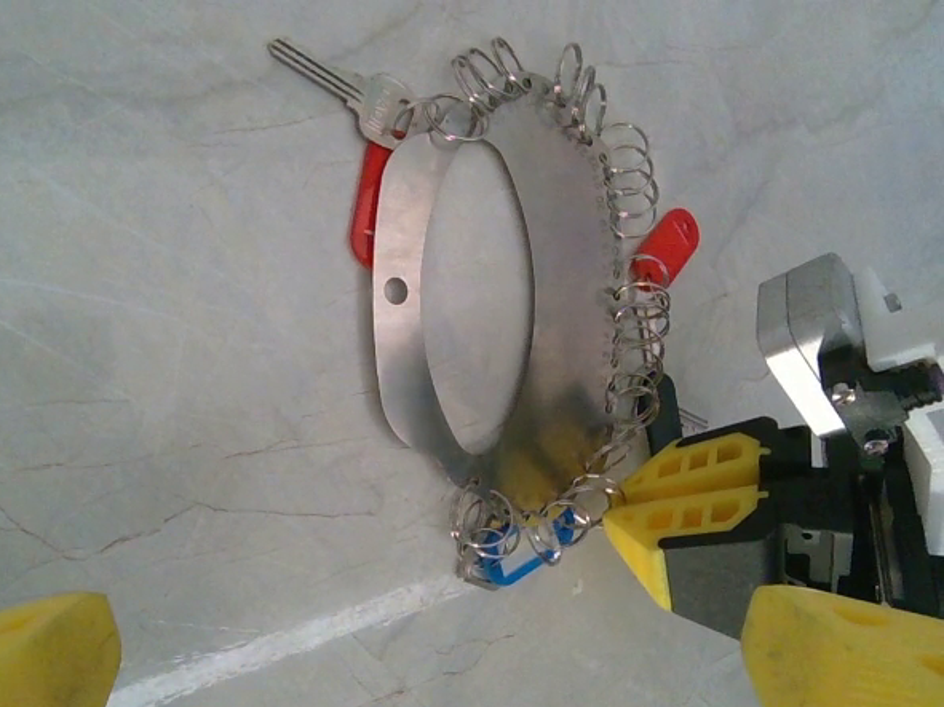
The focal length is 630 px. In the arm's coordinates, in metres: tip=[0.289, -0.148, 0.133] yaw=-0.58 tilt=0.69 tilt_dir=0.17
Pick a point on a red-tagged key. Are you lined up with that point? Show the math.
Red-tagged key: pixel (673, 243)
Spot straight below the gripper: (230, 500)
Error right in the image ≈ 0.190 m
Error up in the image ≈ 0.097 m
Image right, in the arm's axes = (cos(yaw), sin(yaw)) = (cos(-0.58), sin(-0.58)) = (0.836, -0.548)
Image up, in the arm's axes = (-sin(yaw), cos(yaw)) = (0.548, 0.836)
Move = error right × image right + error up × image up = 0.190 × (0.836, -0.548) + 0.097 × (0.548, 0.836) = (0.212, -0.023) m
New position = tip + move = (0.289, -0.148) + (0.212, -0.023) = (0.501, -0.171) m
Distance to move = √(0.212² + (-0.023)²) = 0.213 m
Lined up (within 0.02 m)? 0.213 ≥ 0.02, so no
